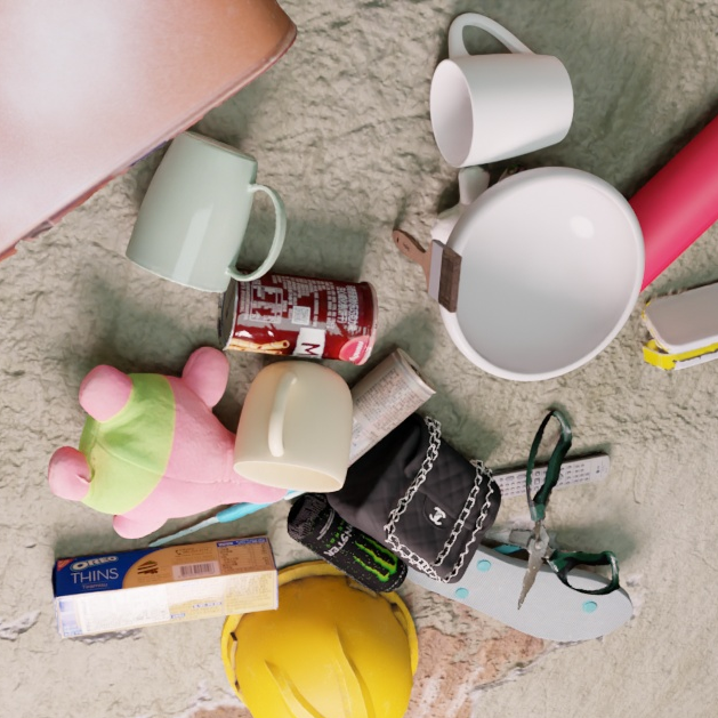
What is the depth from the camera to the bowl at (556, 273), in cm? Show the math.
Edges: (540, 167), (540, 381)
True span across the view ≈ 17.6 cm
Apparent span = 381 - 167 = 214 px
Focal length ≈ 1050 px
Depth = focal length × true span / apparent span = 1050 × 17.6 / 214 = 86.4 cm
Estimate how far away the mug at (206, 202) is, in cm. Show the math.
Edges: (238, 150), (181, 285)
True span across the view ≈ 11.2 cm
Apparent span = √((238 - 181)² + (285 - 150)²) = 147 px
Depth = focal length × true span / apparent span = 1050 × 11.2 / 147 = 80.0 cm
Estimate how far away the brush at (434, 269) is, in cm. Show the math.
Edges: (398, 229), (454, 312)
True span across the view ≈ 8.0 cm
Apparent span = √((454 - 398)² + (312 - 229)²) = 100 px
Depth = focal length × true span / apparent span = 1050 × 8.0 / 100 = 84.0 cm
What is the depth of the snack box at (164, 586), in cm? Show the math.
Edges: (53, 599), (277, 573)
True span across the view ≈ 21.4 cm
Apparent span = √((277 - 53)² + (599 - 573)²) = 226 px
Depth = focal length × true span / apparent span = 1050 × 21.4 / 226 = 99.4 cm
